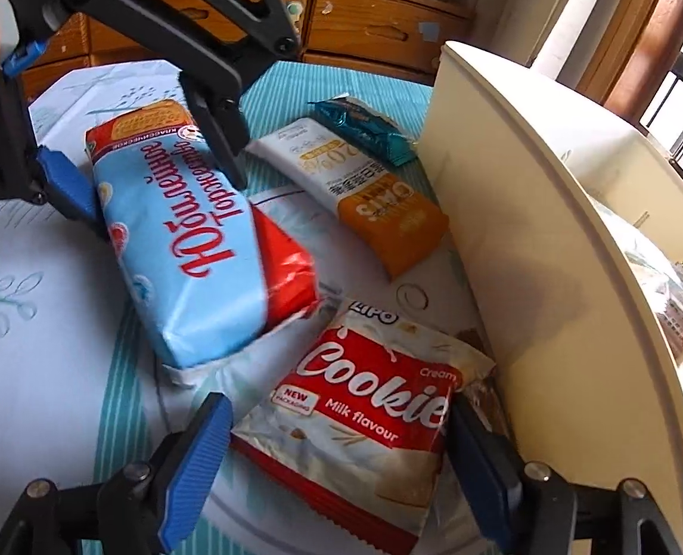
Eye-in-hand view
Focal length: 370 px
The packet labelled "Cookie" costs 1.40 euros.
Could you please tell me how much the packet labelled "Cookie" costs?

The packet labelled "Cookie" costs 1.40 euros.

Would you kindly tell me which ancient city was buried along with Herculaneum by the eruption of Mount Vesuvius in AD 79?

The Roman city of Pompeii was buried along with Herculaneum.

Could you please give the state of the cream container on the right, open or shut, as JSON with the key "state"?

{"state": "open"}

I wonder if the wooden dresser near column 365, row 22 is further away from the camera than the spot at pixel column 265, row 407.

yes

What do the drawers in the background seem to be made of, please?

Brown wood

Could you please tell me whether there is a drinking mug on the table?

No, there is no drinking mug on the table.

